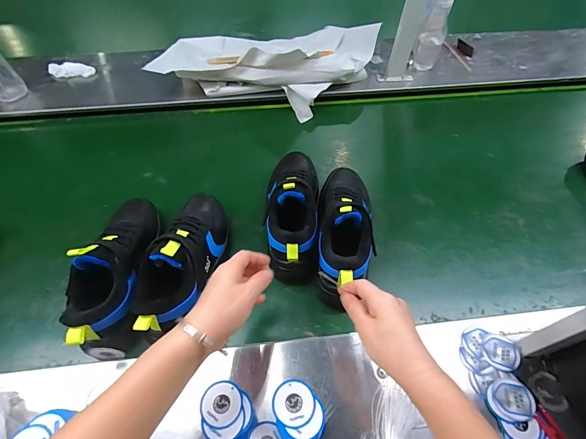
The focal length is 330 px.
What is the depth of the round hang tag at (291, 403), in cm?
37.7
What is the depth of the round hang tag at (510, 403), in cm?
42.2
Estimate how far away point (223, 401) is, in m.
0.380
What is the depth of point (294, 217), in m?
0.522
